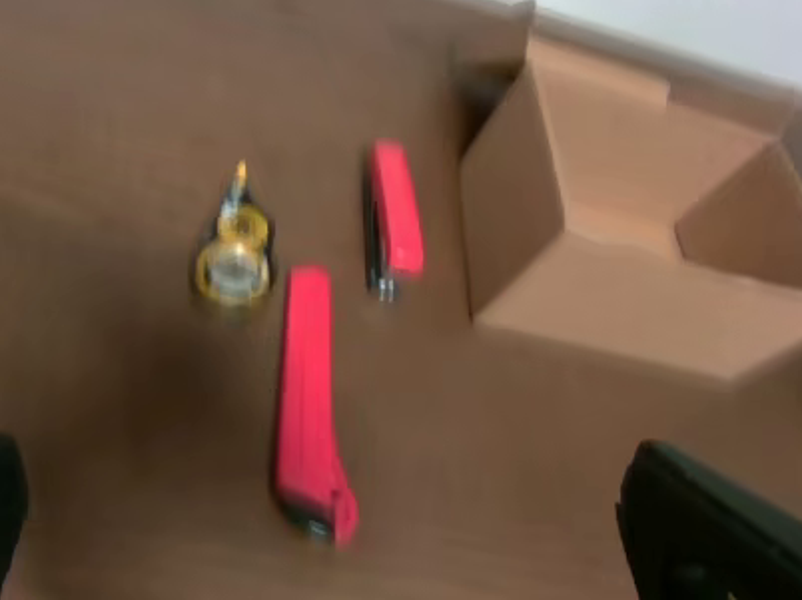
In the gripper's frame of reference, is the red stapler located at x=312, y=491 up or down from the jaws' axis, and how much? Answer in a sentence. According to the wrist camera, the red stapler located at x=312, y=491 sits relative to the claw's center line at 156 mm down.
What's the lateral misalignment of the red stapler located at x=312, y=491 relative to the jaws? Answer in a sentence. Relative to the jaws, the side-to-side position of the red stapler located at x=312, y=491 is 3 mm left.
Along the approach vector, what's the offset from the TCP to the red stapler located at x=312, y=491? Answer in a sentence. The forward distance from the fingertips along the approach axis to the red stapler located at x=312, y=491 is 141 mm.
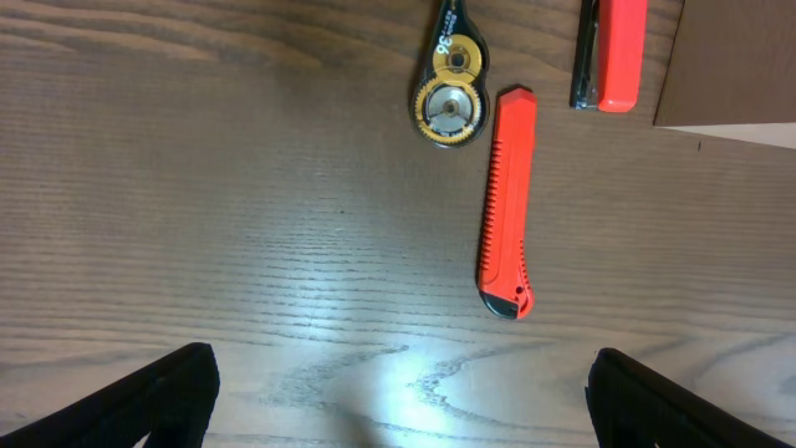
In the gripper's frame of reference, is the stapler located at x=606, y=72 up or down from the jaws' axis, and how much? Answer in a sentence. According to the wrist camera, the stapler located at x=606, y=72 sits relative to the claw's center line at 50 mm up.
What's the lateral misalignment of the red utility knife located at x=504, y=285 relative to the jaws? Answer in a sentence. Relative to the jaws, the side-to-side position of the red utility knife located at x=504, y=285 is 68 mm right.
Along the approach vector, what's the offset from the TCP to the stapler located at x=606, y=72? Answer in a sentence. The forward distance from the fingertips along the approach axis to the stapler located at x=606, y=72 is 164 mm.
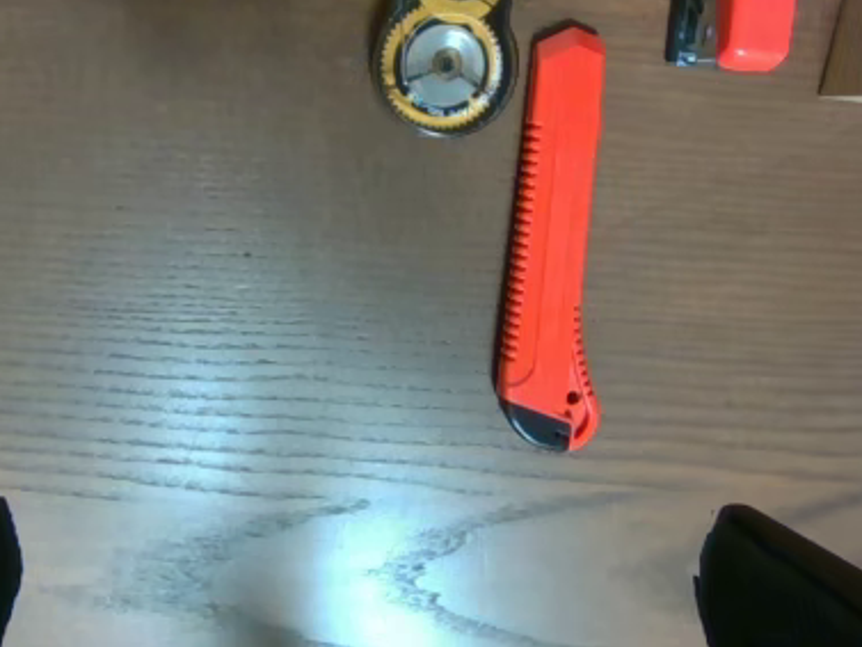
What's the lateral misalignment of the red utility knife located at x=545, y=389 relative to the jaws? Answer in a sentence. Relative to the jaws, the side-to-side position of the red utility knife located at x=545, y=389 is 68 mm right.
Along the approach vector, what's the offset from the TCP to the red utility knife located at x=545, y=389? Answer in a sentence. The forward distance from the fingertips along the approach axis to the red utility knife located at x=545, y=389 is 150 mm.
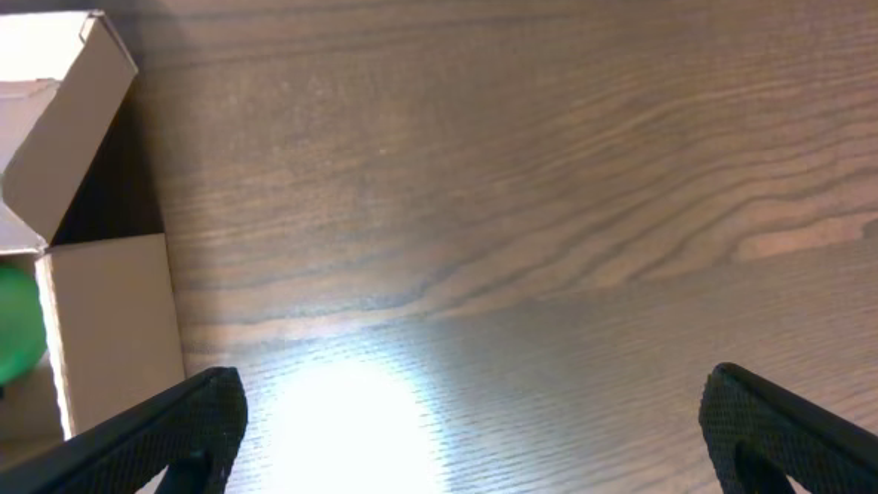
What's the lateral misalignment of the box located at x=110, y=362 relative to the jaws? Answer in a sentence. Relative to the jaws, the side-to-side position of the box located at x=110, y=362 is 198 mm left.
Along the approach vector, what's the offset from the TCP to the box located at x=110, y=362? Answer in a sentence. The forward distance from the fingertips along the approach axis to the box located at x=110, y=362 is 133 mm.
